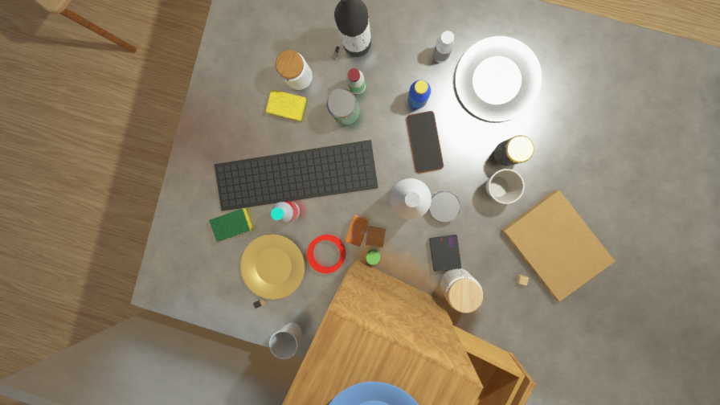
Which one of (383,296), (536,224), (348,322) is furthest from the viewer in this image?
(536,224)

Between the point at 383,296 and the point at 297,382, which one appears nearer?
the point at 297,382

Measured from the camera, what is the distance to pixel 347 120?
109.6 centimetres

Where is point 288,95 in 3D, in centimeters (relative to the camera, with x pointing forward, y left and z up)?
(113.9, 18.9, 28.5)

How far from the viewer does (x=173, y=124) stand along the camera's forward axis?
6.271 ft

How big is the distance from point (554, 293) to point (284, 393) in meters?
0.74

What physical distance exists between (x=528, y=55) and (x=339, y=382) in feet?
3.01

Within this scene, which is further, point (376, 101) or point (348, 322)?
point (376, 101)

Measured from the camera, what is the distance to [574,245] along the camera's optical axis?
1.09 metres

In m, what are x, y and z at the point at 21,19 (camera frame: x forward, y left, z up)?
(1.948, 1.538, 0.830)

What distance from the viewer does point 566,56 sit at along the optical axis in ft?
3.65

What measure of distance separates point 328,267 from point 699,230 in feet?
3.16

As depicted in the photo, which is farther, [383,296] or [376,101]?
[376,101]

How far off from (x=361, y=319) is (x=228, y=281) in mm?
622

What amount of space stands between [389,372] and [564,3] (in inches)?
69.06

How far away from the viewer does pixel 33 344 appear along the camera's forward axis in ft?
6.51

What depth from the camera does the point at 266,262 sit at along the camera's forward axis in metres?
1.18

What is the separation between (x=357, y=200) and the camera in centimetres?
116.0

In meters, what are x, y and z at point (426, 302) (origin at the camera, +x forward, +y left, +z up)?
(1.041, -0.161, -0.243)

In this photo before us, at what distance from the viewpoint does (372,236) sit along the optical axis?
1.11 metres

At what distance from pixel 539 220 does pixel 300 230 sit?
626mm

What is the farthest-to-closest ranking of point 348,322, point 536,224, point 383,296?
point 536,224, point 383,296, point 348,322

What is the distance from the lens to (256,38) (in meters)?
1.17
